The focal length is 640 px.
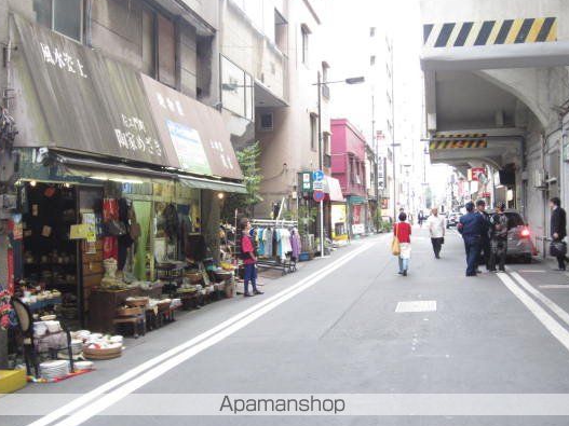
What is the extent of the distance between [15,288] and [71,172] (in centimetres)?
193

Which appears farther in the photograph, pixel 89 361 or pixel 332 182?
pixel 332 182

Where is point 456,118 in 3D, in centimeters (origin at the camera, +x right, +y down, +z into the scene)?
(744, -412, 2779)

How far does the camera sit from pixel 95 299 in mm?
10605

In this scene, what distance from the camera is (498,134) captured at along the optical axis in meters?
27.5

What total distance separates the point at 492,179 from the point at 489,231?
30311mm

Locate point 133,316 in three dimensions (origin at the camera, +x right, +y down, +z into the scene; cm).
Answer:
(-249, 171, 1061)

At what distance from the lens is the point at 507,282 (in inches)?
616

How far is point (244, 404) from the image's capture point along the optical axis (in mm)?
6152

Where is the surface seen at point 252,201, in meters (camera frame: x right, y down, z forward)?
(-1.18, -0.43, 23.41)

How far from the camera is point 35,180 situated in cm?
941

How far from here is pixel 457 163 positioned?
4480 cm

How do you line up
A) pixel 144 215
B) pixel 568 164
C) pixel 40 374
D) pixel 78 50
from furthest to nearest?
pixel 568 164 > pixel 144 215 > pixel 78 50 > pixel 40 374

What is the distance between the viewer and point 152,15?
14.5m

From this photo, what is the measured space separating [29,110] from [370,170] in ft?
189

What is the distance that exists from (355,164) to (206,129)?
36569mm

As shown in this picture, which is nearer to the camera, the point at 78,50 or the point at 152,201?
the point at 78,50

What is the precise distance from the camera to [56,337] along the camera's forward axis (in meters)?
8.41

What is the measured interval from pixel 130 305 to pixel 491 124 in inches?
849

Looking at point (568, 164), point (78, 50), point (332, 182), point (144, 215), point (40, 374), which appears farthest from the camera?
point (332, 182)

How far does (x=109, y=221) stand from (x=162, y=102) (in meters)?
3.20

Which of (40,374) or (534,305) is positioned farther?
(534,305)

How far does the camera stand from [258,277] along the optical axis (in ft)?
64.2
